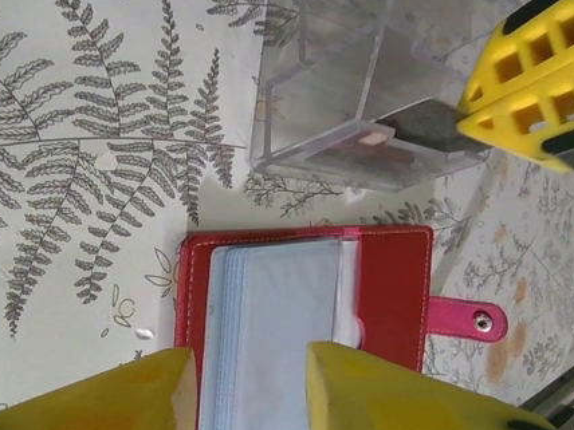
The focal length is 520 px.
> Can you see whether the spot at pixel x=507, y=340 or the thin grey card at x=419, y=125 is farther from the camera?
The spot at pixel x=507, y=340
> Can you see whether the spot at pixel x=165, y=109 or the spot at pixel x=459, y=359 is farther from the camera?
The spot at pixel x=459, y=359
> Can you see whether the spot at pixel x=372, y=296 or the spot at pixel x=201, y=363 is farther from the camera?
The spot at pixel x=372, y=296
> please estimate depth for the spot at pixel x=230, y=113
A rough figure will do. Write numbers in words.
Seven inches
